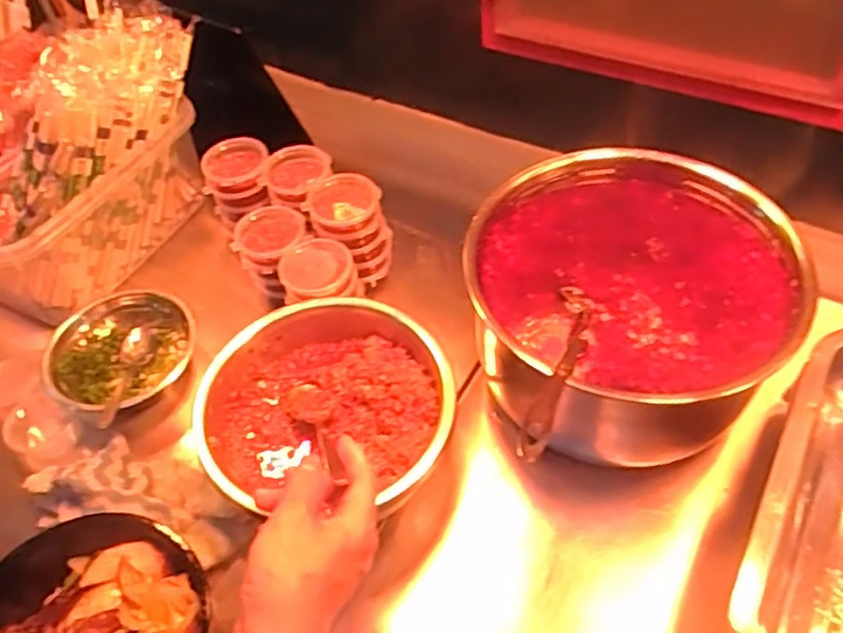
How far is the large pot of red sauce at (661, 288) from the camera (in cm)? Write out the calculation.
Edge pixels: (467, 288), (817, 288)
True size ≈ 28.1 cm
Size in the image = 817 - 467 = 350 px
Focal length ≈ 710 px
Depth = focal length × true size / size in the image = 710 × 28.1 / 350 = 57.0 cm
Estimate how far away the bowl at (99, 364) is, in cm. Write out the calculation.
Edge pixels: (45, 354), (192, 354)
True size ≈ 13.5 cm
Size in the image = 192 - 45 = 147 px
Depth = focal length × true size / size in the image = 710 × 13.5 / 147 = 65.2 cm
